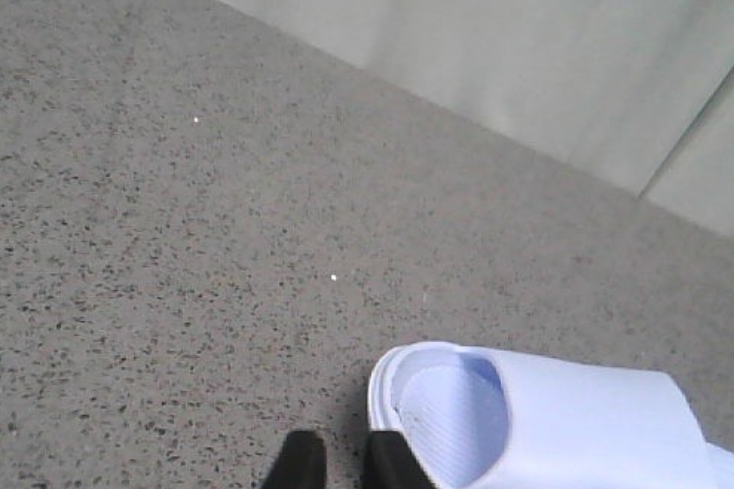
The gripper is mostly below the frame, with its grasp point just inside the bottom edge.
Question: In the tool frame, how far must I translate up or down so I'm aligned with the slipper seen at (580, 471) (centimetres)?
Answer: down: 8.1

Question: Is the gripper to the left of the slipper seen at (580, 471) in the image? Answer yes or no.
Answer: Yes

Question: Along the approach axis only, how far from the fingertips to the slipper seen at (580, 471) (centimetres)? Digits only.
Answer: 11.6

